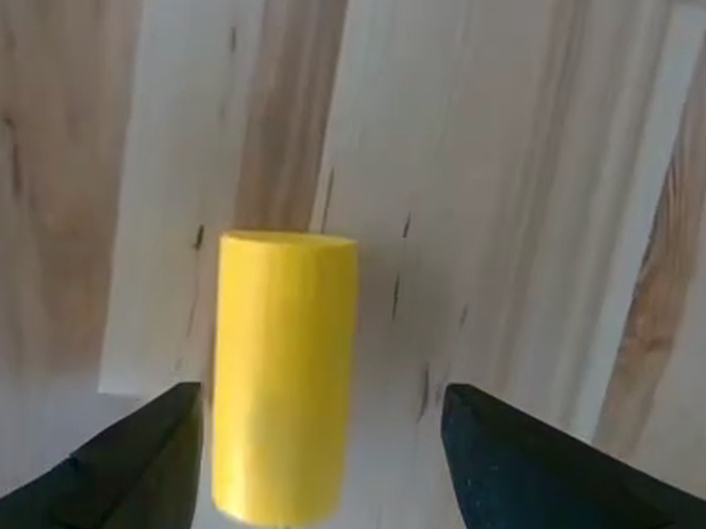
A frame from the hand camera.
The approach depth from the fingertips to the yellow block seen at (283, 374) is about 0.013 metres.
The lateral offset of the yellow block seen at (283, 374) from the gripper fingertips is 0.009 metres left.
